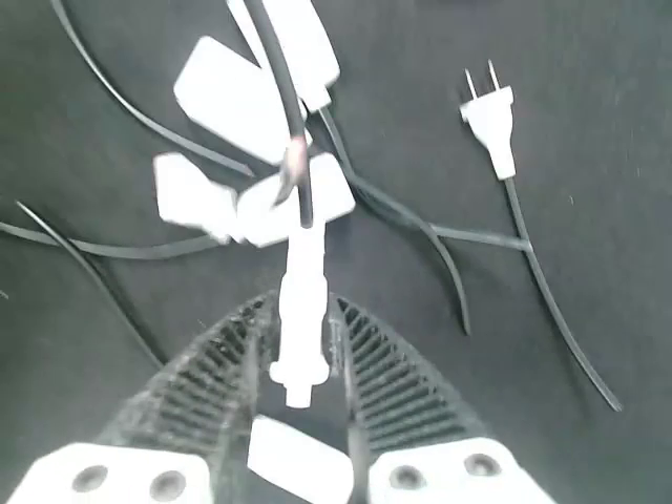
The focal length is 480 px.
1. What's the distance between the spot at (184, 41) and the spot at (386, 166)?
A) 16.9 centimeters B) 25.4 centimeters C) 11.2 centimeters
C)
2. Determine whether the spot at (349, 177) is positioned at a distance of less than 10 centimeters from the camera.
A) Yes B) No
B)
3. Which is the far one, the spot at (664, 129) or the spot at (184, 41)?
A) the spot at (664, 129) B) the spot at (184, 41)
A)
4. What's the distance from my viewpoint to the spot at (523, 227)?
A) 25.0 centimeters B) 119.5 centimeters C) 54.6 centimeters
A)
